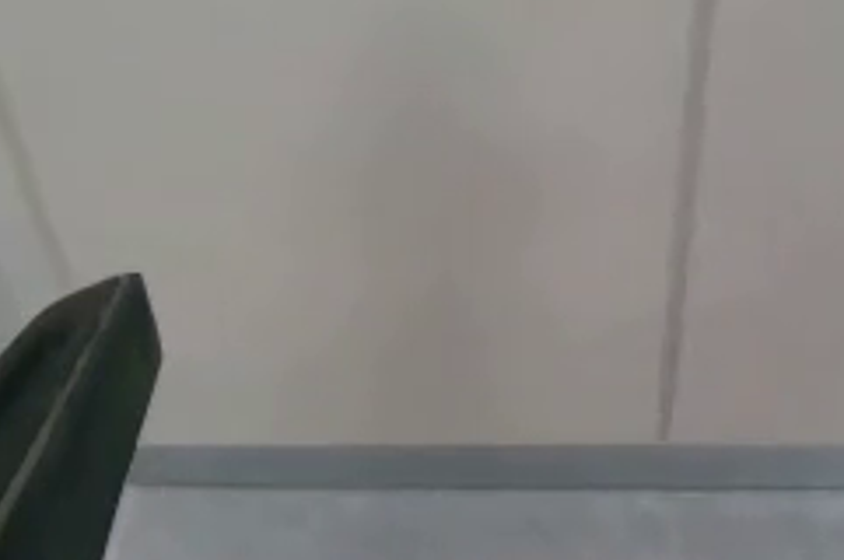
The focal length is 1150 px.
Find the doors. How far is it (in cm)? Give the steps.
Location: (425, 29)
Opposite edges: (5, 76), (684, 76)
Apparent span = 684 − 5 = 679 px
Physical span ≈ 39.7 cm
Distance from the camera = focal length × physical span ÷ apparent span = 1150 × 39.7 ÷ 679 = 67.2 cm
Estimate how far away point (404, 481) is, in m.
0.965
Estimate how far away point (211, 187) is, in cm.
71.6
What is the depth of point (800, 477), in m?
0.973
